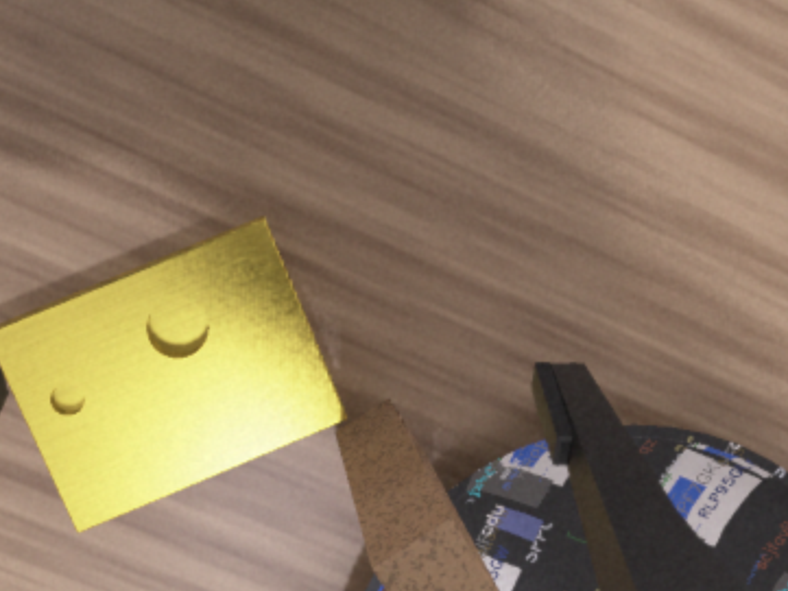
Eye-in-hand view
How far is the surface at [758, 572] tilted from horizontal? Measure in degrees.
about 2 degrees

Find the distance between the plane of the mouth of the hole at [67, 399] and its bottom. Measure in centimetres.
about 0.4cm

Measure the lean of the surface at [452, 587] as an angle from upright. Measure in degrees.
about 90 degrees

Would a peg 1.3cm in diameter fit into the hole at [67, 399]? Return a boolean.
false

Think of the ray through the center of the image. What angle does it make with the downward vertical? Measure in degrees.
about 14 degrees

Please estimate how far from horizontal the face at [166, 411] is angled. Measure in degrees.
about 0 degrees

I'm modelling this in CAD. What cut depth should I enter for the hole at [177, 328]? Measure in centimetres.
about 0.6cm

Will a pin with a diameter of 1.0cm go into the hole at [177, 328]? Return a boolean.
true

